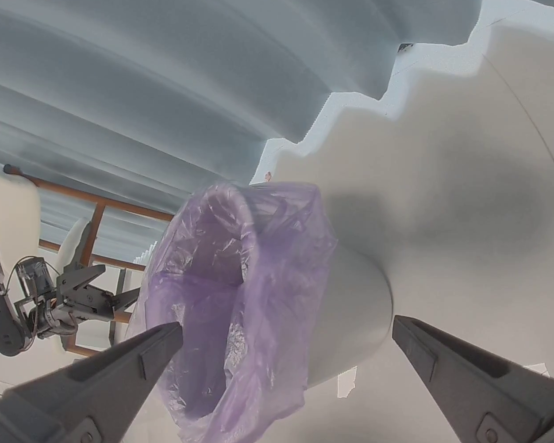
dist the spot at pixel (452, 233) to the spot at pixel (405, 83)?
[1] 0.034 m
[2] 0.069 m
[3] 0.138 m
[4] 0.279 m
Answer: [4]
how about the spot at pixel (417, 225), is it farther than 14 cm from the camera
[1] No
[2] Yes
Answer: [2]
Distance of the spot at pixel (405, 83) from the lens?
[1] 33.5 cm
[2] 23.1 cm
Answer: [1]
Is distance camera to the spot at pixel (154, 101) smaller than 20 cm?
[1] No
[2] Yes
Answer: [1]
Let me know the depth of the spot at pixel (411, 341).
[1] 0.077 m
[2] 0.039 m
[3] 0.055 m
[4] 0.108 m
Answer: [1]
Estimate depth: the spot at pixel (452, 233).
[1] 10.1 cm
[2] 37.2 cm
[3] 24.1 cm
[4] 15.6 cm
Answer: [3]
